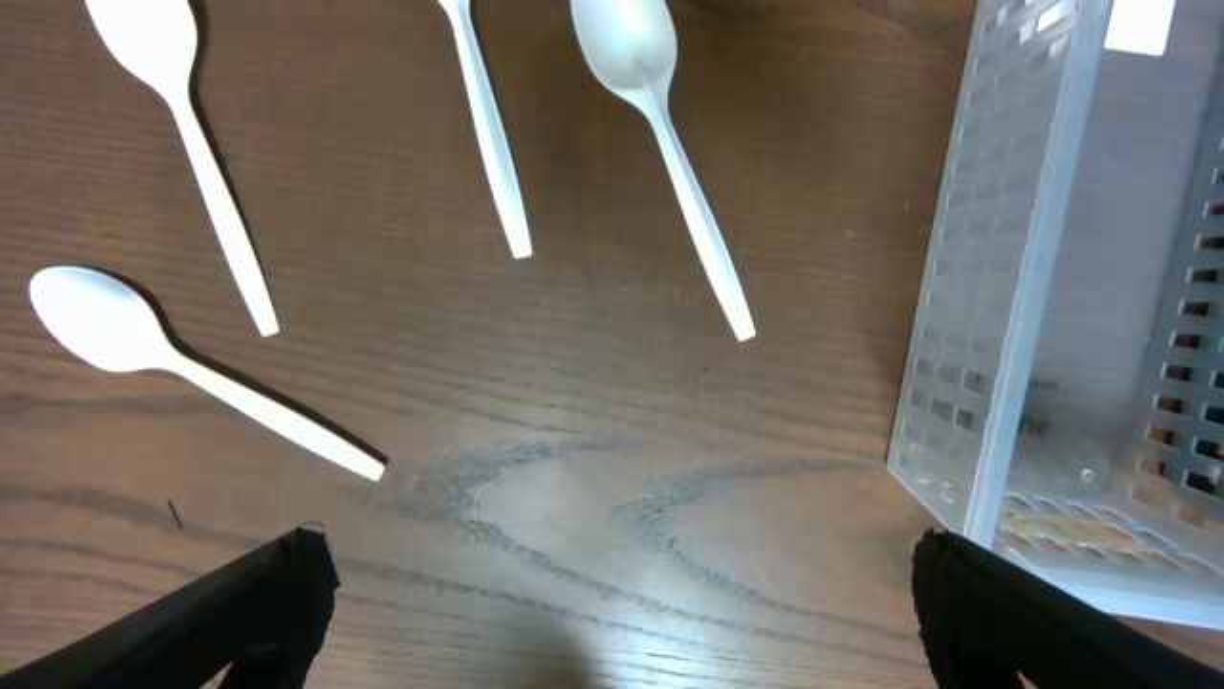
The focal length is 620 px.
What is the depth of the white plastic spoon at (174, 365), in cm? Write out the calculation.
Actual span ~ 13.8 cm
Endpoints: (35, 278), (314, 452)
Apparent span = sqrt((314 - 35)**2 + (452 - 278)**2) = 329 px
Depth = focal length * actual span / apparent span = 620 * 13.8 / 329 = 26.0 cm
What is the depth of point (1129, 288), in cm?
26.6
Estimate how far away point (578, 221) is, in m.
0.26
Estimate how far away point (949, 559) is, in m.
0.09
